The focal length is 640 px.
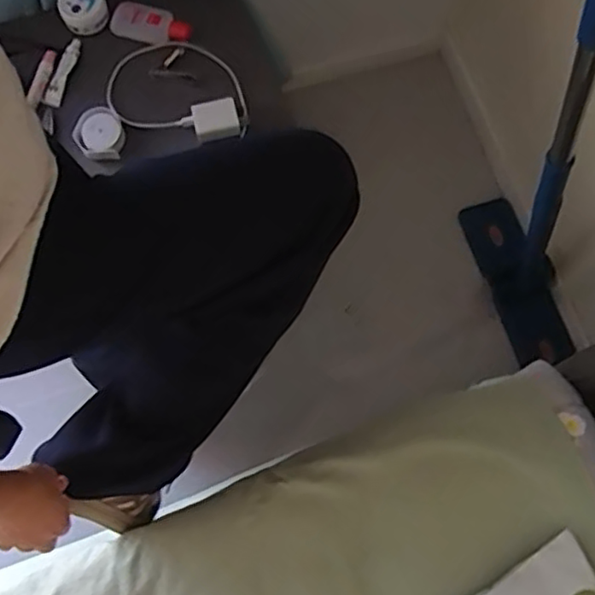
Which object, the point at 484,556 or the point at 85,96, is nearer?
the point at 484,556

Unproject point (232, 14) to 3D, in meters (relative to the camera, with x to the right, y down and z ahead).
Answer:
(-0.100, -0.437, 0.983)

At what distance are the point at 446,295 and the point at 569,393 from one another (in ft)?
1.72

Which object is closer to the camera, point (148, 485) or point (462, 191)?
point (148, 485)

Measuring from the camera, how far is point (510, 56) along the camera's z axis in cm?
114.9

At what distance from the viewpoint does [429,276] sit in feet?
4.22

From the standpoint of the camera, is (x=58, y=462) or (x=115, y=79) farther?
(x=115, y=79)

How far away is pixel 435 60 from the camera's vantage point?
1.38 m

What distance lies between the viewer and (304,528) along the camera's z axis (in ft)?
2.36

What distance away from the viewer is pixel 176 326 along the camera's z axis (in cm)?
65.7

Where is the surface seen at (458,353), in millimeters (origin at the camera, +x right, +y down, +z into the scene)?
(304, 106, 1216)

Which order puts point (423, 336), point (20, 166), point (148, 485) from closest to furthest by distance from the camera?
point (20, 166) → point (148, 485) → point (423, 336)

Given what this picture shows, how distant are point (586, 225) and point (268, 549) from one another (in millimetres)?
745

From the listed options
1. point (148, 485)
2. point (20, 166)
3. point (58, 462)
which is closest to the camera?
point (20, 166)

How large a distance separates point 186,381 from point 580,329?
2.864 ft

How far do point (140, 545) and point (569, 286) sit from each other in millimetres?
893

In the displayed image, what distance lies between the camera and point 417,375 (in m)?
1.19

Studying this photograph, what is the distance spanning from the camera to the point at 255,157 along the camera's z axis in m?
0.68

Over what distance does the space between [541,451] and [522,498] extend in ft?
0.19

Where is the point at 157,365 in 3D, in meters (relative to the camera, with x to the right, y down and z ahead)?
(-0.145, 0.071, 0.665)

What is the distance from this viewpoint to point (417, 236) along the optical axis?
1.32m

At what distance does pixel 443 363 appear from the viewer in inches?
47.43

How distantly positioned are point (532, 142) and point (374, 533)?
828 mm
